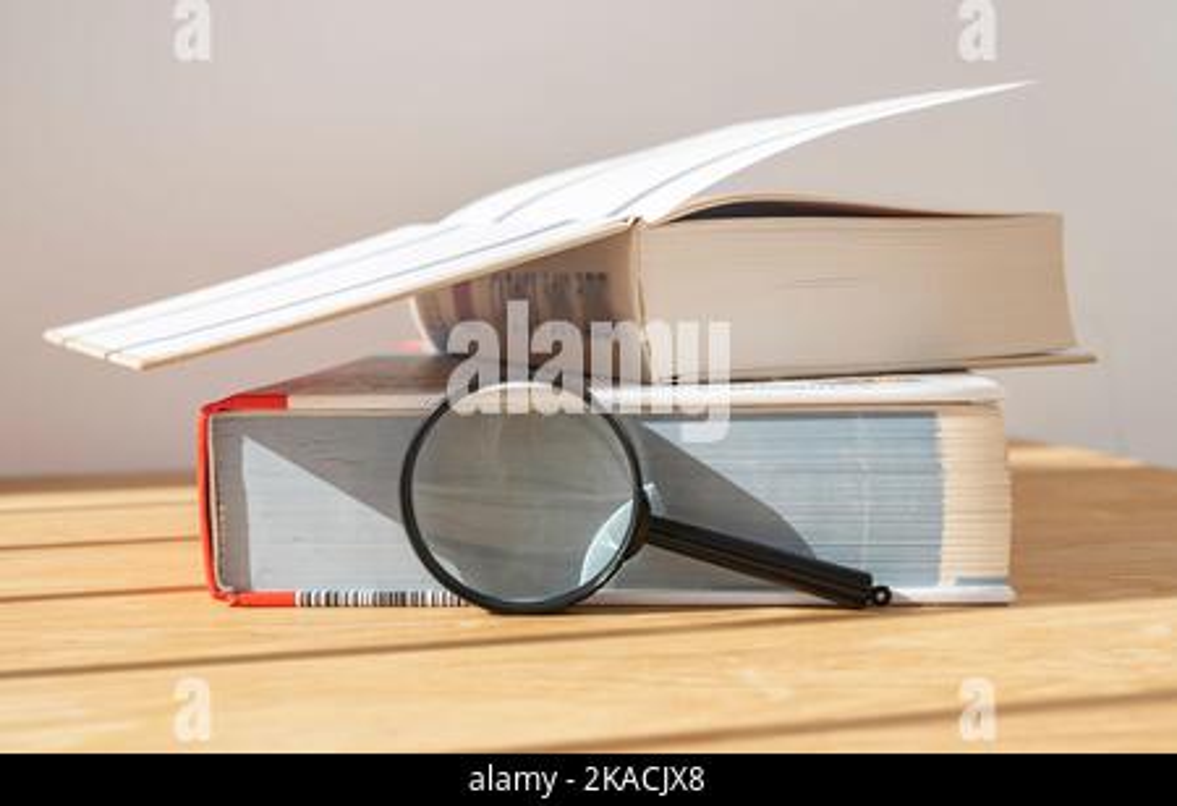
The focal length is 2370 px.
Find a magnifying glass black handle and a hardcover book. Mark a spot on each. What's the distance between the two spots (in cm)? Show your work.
Magnifying glass black handle: pixel (770, 563), depth ≈ 56.9 cm
Hardcover book: pixel (676, 268), depth ≈ 59.0 cm
Offset across the image ≈ 7.5 cm
Depth offset = 59.0 - 56.9 = 2.1 cm
Straight-line distance = √(offset across the image² + depth offset²) = √(7.5² + 2.1²) = 7.8 cm
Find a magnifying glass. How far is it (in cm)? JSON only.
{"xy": [563, 508], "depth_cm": 57.3}
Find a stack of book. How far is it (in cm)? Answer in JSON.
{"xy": [647, 260], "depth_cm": 58.6}
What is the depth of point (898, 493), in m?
0.577
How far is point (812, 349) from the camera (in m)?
0.610
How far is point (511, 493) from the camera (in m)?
0.576
